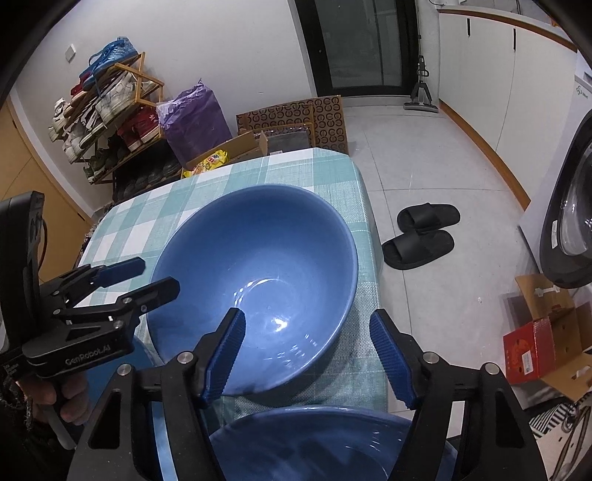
Looking through the camera, the surface at (126, 144) is about seventy-one centimetres away.
In camera coordinates, the large blue bowl at (258, 259) has a depth of twenty-three centimetres.
The distance from the camera to the surface at (407, 142) is one hundred seven centimetres.
Seen from the camera, the surface at (133, 360) lies at a depth of fifteen centimetres.
In camera coordinates, the surface at (500, 235) has a depth of sixty-six centimetres.
The surface at (403, 433) sits eight centimetres from the camera.
Measured from the camera, the surface at (177, 240) is eighteen centimetres away.
